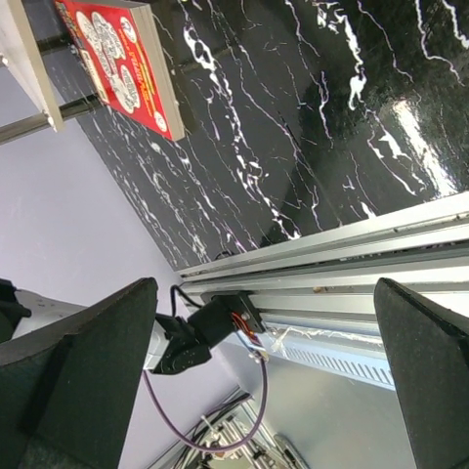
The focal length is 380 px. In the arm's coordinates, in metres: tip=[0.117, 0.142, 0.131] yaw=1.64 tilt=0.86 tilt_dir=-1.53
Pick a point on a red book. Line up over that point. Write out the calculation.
Red book: pixel (112, 31)
Going straight down, the gripper lands at: (440, 160)
Error right in the image ≈ -0.343 m
Error up in the image ≈ -0.020 m, ignoring height (the point only appears above the landing spot because of the viewpoint)
Image right, in the arm's axes = (cos(yaw), sin(yaw)) = (cos(1.64), sin(1.64)) = (-0.069, 0.998)
Image up, in the arm's axes = (-sin(yaw), cos(yaw)) = (-0.998, -0.069)
Move = error right * image right + error up * image up = -0.343 * (-0.069, 0.998) + (-0.020) * (-0.998, -0.069) = (0.044, -0.341) m
Goal = tip + move = (0.117, 0.142) + (0.044, -0.341) = (0.161, -0.199) m
Length of the move = sqrt(0.044^2 + (-0.341)^2) = 0.344 m
Lined up already (within 0.02 m)? 0.344 >= 0.02, so no
